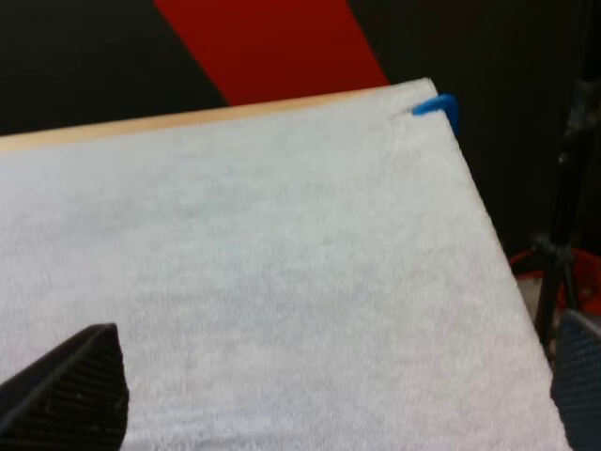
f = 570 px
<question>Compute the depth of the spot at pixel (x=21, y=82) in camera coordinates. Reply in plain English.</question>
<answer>From the lens, the spot at pixel (x=21, y=82) is about 869 mm away.</answer>
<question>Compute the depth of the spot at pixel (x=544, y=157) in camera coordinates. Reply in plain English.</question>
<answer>From the lens, the spot at pixel (x=544, y=157) is about 1073 mm away.</answer>
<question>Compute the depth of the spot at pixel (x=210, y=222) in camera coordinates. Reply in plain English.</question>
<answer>From the lens, the spot at pixel (x=210, y=222) is about 576 mm away.</answer>
